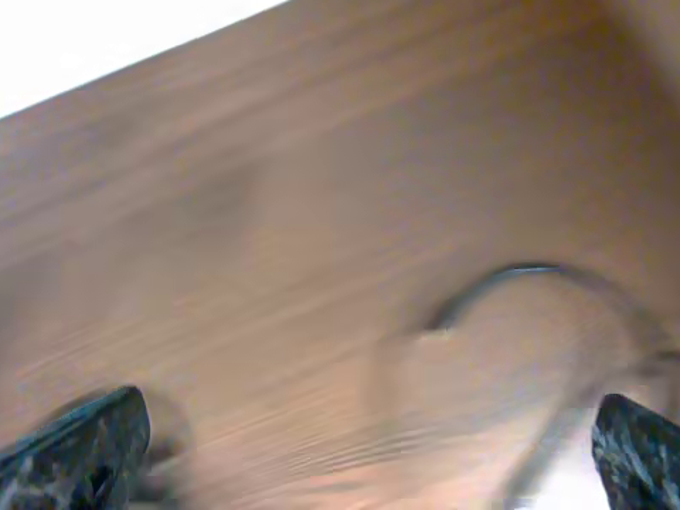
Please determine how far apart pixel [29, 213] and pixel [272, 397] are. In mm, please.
That's roughly 277 mm.
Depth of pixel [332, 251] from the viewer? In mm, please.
It's 379 mm away.
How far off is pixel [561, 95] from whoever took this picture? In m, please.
Around 0.386 m.
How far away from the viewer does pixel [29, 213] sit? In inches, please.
It's 16.8 in away.
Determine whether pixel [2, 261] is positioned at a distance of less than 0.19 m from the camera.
No.
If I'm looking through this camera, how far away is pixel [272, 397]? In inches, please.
14.0 in.
